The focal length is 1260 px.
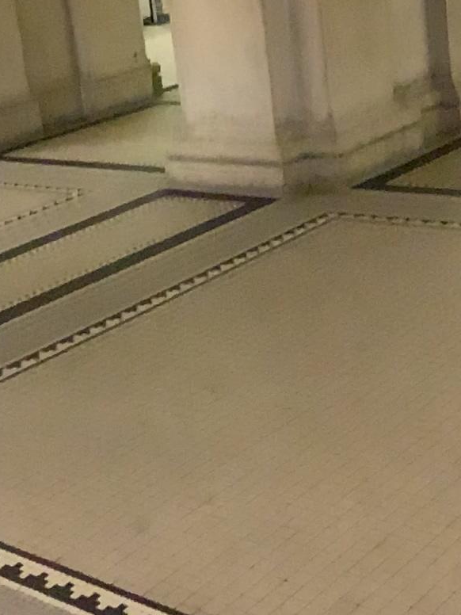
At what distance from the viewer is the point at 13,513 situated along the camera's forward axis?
3044 mm

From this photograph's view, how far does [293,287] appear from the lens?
4362 mm

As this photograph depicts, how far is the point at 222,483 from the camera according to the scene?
307 centimetres

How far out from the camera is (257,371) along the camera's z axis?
146 inches

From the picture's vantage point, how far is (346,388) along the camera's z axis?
352cm

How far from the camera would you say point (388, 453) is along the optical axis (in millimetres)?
3122

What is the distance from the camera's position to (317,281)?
173 inches
